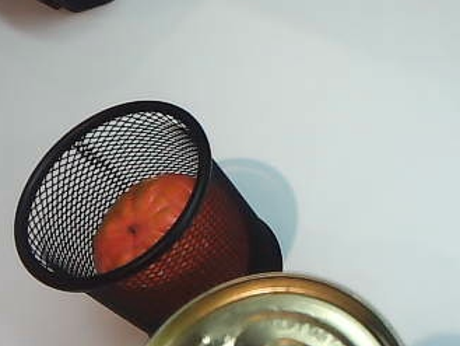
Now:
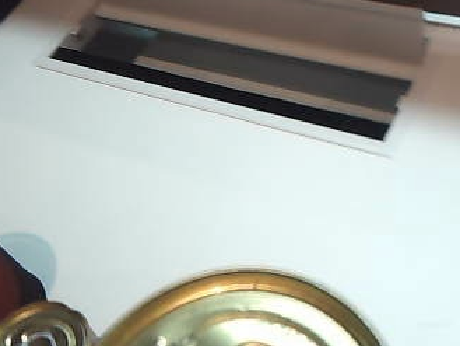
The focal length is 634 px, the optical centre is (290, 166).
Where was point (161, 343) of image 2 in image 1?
moved
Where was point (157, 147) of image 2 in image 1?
[449, 54]
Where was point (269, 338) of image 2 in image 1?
moved
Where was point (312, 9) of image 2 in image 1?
out of view
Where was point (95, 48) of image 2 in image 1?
out of view
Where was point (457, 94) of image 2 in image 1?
out of view
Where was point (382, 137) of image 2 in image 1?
out of view
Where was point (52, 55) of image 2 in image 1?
out of view
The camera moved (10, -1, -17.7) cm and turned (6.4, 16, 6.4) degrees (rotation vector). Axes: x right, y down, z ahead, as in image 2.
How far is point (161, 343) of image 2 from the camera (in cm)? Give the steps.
Match in image 1: it moved, so can't triangulate
Estimated depth ~ 10.4 cm
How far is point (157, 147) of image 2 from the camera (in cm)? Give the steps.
Match in image 1: (449, 54)
Lens distortion: small
Without the rotation = (449, 54) rotated by (-6.4, -16, -6.4) degrees = (259, 122)
Disparity in x = 259 - 157 = 102 px
Pixels from centre = 259 - 290 = -31 px
Depth = (focal length * move right - pixels from centre * move ahead) / disparity = (634 * 10 - (-31) * (-17.7)) / 102 = (6340 - 548.7) / 102 = 5791.3 / 102 = 56.8 cm
